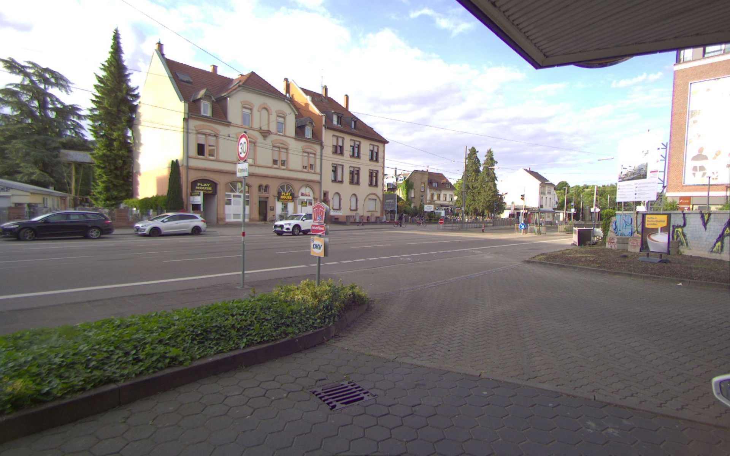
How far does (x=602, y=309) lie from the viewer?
21.1ft

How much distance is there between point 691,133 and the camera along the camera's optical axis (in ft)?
105

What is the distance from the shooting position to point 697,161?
104 feet

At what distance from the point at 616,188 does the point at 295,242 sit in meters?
16.6

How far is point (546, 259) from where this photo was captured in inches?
508

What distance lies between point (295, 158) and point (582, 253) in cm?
3348

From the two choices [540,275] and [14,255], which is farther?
[14,255]

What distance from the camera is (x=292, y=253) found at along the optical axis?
14794 mm

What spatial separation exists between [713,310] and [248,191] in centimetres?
3647

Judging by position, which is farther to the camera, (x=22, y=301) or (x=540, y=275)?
(x=540, y=275)

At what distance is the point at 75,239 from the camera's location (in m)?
18.3

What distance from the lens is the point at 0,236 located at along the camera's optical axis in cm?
1921

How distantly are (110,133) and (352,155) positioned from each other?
26520mm

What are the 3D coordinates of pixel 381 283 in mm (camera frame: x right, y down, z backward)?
(333, 1269, -9361)

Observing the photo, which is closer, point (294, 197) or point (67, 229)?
point (67, 229)

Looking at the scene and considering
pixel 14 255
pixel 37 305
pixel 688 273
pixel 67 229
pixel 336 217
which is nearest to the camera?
pixel 37 305

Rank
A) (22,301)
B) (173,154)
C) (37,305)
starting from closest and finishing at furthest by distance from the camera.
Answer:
(37,305) < (22,301) < (173,154)

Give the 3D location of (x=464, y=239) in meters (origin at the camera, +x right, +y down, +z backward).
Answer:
(6.35, 0.53, -24.57)

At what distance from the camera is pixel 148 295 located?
23.8 feet

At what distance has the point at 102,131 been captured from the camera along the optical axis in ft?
128

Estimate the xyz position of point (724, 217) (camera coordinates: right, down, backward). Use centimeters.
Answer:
(1326, -47, -1390)

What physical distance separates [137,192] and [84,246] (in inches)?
1095

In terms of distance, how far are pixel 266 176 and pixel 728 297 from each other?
3697cm
